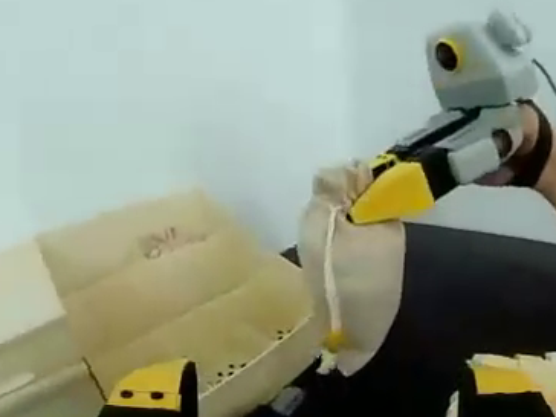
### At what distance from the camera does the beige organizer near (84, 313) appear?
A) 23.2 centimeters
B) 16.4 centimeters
A

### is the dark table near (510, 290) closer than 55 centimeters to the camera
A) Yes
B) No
A

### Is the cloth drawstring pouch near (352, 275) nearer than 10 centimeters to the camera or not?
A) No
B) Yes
A

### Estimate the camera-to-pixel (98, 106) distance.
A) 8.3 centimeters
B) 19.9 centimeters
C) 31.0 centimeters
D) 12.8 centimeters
C

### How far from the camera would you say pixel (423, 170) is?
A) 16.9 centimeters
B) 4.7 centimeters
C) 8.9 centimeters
A

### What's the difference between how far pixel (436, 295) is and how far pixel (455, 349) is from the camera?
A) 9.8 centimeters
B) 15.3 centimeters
A

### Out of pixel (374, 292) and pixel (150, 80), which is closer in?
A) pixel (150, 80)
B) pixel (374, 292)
B

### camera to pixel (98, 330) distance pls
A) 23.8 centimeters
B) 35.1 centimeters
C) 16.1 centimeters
A

